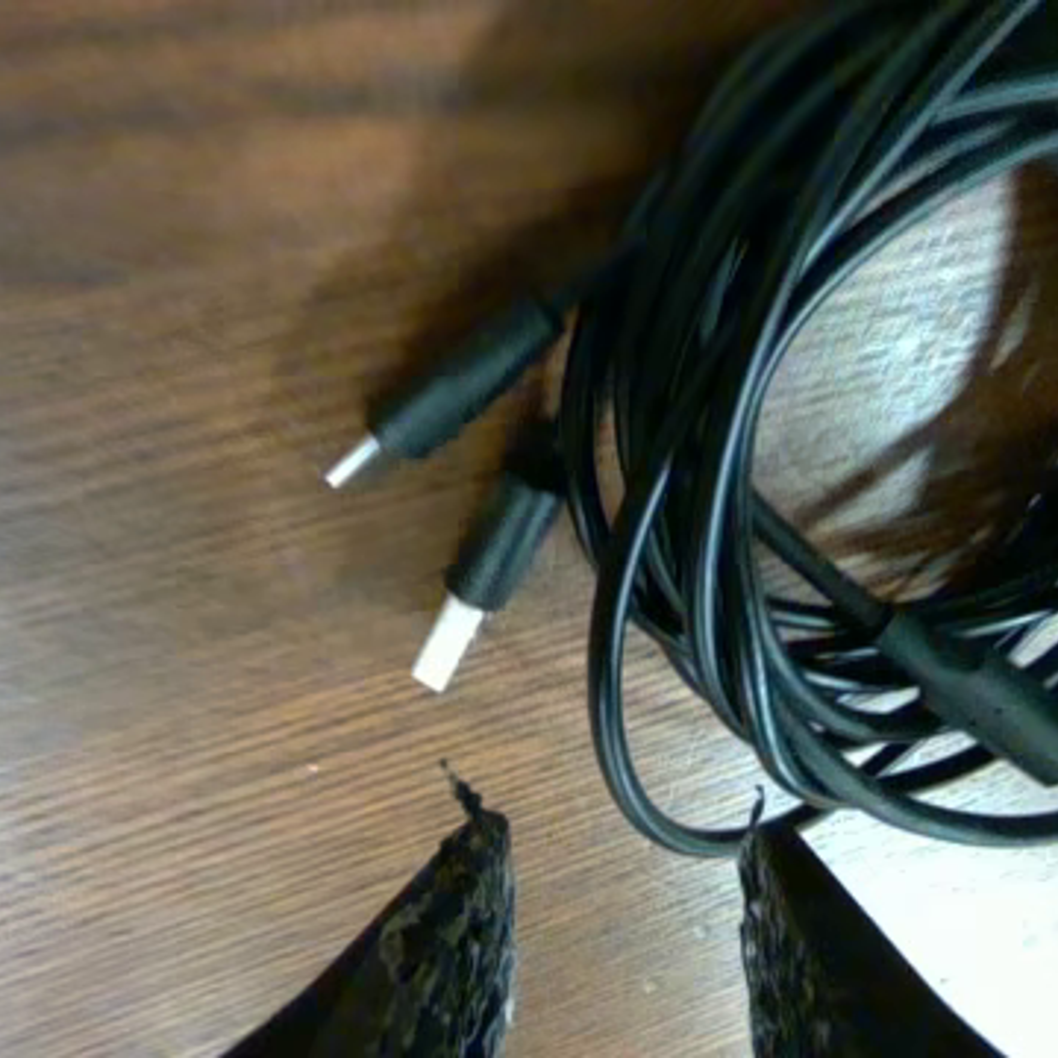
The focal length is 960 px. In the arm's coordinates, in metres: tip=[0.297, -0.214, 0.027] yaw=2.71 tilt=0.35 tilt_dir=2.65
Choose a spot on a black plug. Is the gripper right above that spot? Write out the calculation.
Black plug: at (421, 415)
Going straight down, the gripper lands at: (543, 660)
Offset right in the image ≈ -0.013 m
Offset up in the image ≈ 0.038 m
Image right, in the arm's axes = (cos(yaw), sin(yaw)) = (cos(2.71), sin(2.71)) = (-0.908, 0.418)
Image up, in the arm's axes = (-sin(yaw), cos(yaw)) = (-0.418, -0.908)
Move = offset right * image right + offset up * image up = -0.013 * (-0.908, 0.418) + 0.038 * (-0.418, -0.908) = (-0.004, -0.040) m
Target = tip + move = (0.297, -0.214) + (-0.004, -0.040) = (0.293, -0.254) m
Length of the move = sqrt((-0.004)^2 + (-0.040)^2) = 0.040 m
Lined up (within 0.02 m)? 0.040 >= 0.02, so no
